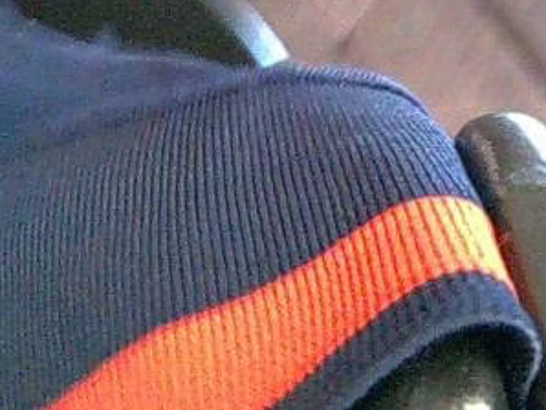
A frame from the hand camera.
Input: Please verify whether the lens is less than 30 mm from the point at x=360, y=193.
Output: No
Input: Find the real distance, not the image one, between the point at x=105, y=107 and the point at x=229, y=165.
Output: Approximately 28 mm
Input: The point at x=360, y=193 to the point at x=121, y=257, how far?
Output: Approximately 26 mm
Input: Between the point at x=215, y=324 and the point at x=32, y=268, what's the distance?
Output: Approximately 27 mm
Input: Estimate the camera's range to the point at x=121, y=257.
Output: Approximately 79 mm
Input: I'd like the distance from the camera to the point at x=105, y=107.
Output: Approximately 99 mm
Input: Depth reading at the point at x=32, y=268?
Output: Approximately 86 mm
